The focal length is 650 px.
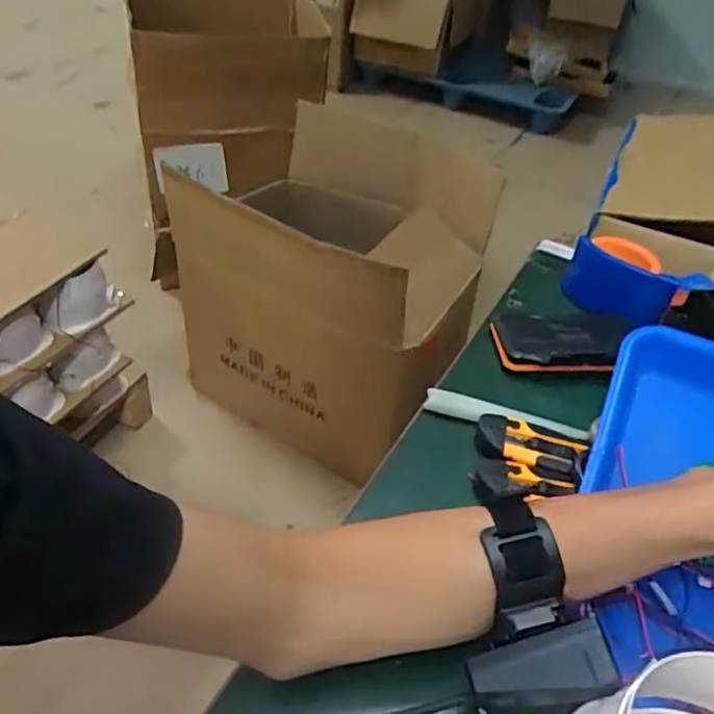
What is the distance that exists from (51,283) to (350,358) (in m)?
0.526

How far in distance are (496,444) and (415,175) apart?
2.815ft

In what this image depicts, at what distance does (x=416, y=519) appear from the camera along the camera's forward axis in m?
0.344

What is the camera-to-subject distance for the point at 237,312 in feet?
3.991

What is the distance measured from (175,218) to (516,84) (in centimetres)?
195.1

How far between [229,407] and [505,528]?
1.164 m

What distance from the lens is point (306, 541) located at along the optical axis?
12.35 inches

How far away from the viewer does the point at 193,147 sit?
59.95 inches

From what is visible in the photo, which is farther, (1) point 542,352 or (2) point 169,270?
(2) point 169,270

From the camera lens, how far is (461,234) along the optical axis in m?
1.281

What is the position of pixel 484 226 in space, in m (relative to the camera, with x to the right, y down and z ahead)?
(0.243, -0.249, 1.231)

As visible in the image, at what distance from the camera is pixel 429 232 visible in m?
1.304

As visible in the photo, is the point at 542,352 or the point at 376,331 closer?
the point at 542,352

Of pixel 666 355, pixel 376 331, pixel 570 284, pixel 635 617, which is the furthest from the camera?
pixel 376 331

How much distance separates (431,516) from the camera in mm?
346

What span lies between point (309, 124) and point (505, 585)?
116.7 cm

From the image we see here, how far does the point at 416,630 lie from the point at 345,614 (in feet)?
0.127

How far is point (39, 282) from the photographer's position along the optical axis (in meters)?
1.105

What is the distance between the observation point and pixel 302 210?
150.9 centimetres

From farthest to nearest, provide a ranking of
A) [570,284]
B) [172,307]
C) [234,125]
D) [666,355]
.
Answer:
[172,307] > [234,125] > [570,284] > [666,355]

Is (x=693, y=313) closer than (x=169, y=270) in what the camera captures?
Yes

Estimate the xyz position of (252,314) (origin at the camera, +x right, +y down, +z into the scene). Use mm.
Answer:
(-192, -77, 1185)

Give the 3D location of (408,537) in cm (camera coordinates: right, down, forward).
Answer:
(2.6, 9.2, 33.1)
